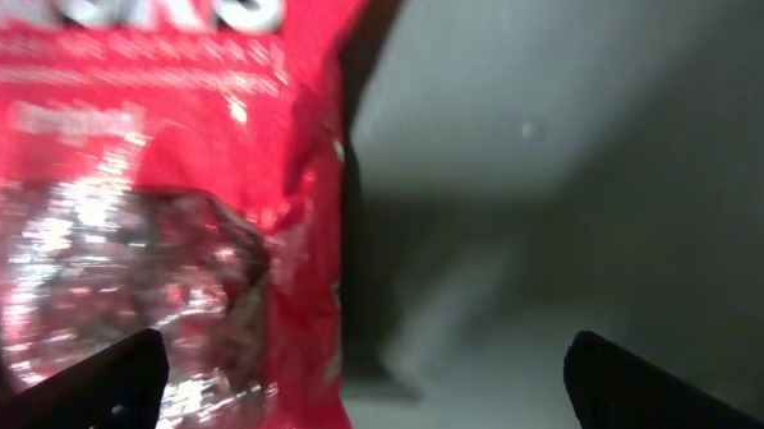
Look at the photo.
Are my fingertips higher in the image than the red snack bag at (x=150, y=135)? nope
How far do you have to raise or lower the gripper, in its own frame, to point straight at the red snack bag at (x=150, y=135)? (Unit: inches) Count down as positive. -1.8
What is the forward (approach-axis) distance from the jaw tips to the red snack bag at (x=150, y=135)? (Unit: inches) 1.0
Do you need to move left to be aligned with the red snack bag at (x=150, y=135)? yep
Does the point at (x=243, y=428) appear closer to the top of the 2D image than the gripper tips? nope
